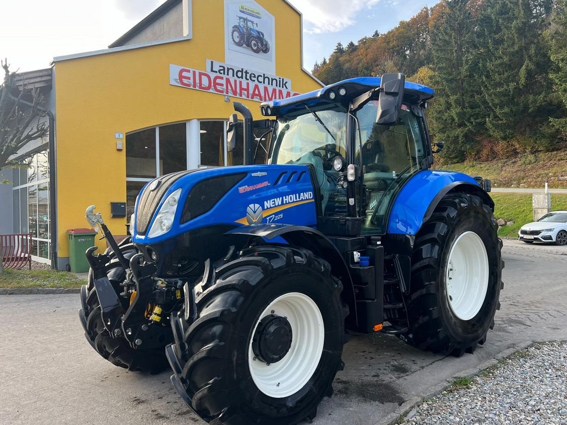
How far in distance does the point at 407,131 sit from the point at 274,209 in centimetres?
193

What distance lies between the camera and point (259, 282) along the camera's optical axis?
266 cm

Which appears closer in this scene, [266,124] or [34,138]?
[266,124]

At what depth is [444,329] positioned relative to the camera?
390 cm

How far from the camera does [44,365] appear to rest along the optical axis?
4.27m

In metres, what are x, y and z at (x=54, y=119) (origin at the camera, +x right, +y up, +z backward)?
(-5.21, 2.12, -9.95)

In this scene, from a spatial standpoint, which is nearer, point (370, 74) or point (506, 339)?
point (506, 339)

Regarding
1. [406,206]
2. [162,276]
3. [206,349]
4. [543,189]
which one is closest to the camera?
[206,349]

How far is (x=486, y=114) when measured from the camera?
36.6 meters

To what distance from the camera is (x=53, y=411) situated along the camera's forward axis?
10.7 feet

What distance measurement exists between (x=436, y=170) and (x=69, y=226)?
8.53m

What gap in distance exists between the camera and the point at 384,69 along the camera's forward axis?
4967cm

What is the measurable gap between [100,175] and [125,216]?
1.14 meters

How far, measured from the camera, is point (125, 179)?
35.5 ft

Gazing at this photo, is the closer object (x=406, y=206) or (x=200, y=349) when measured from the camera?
(x=200, y=349)

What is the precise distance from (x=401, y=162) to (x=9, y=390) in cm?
414

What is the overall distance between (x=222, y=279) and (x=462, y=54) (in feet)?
141

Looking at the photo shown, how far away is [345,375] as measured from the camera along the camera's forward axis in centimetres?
382

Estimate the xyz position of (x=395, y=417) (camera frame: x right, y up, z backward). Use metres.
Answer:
(0.76, -1.39, -2.91)

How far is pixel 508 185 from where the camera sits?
29.9 m

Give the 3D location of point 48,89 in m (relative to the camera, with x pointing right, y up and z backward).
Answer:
(-5.48, 2.88, -10.22)

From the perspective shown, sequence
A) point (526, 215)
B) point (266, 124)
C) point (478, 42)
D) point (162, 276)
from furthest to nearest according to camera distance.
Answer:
point (478, 42) → point (526, 215) → point (266, 124) → point (162, 276)

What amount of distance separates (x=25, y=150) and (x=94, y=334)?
11.8 metres
